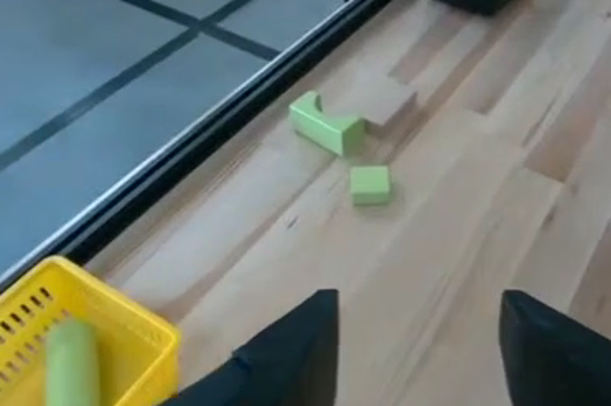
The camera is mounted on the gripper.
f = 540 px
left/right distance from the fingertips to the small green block left by 2.1 centimetres
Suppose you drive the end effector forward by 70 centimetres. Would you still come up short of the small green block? no
